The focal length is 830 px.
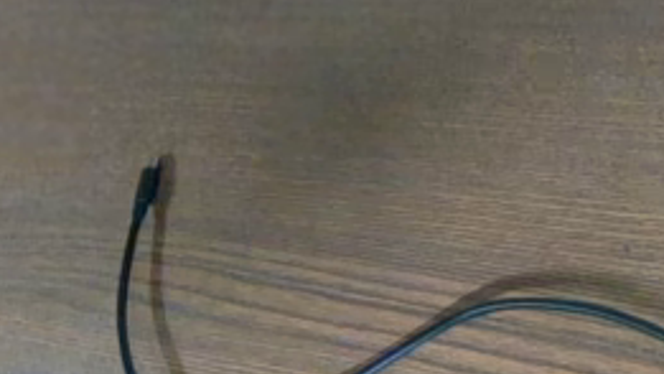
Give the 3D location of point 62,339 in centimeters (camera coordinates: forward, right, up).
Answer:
(42.3, -13.5, -7.8)

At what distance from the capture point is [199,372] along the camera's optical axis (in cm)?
38.5

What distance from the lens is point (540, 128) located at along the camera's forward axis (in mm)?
355

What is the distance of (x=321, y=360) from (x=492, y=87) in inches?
5.61

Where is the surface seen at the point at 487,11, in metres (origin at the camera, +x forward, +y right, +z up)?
(0.384, 0.072, 0.079)

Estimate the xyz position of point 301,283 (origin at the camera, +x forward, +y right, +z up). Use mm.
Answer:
(378, -13, -45)

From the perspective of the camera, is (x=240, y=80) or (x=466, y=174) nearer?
(x=466, y=174)

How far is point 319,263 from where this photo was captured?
1.238ft

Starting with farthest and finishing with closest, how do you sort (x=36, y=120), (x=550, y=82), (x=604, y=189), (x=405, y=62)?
(x=36, y=120) → (x=405, y=62) → (x=550, y=82) → (x=604, y=189)

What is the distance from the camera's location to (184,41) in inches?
17.79

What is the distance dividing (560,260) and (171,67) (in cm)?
23.1

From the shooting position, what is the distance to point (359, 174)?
384 millimetres

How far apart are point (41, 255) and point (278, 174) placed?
0.140m

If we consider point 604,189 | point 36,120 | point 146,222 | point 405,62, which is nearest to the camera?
point 604,189

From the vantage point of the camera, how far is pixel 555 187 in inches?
13.51

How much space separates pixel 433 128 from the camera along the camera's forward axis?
37.6 centimetres

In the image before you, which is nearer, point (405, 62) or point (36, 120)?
point (405, 62)

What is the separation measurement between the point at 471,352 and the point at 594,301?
54mm

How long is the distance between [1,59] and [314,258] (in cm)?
24.4

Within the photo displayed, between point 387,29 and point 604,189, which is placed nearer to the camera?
point 604,189

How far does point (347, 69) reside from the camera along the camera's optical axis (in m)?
0.405

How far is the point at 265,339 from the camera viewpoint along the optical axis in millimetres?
376

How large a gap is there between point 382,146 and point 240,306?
0.099m
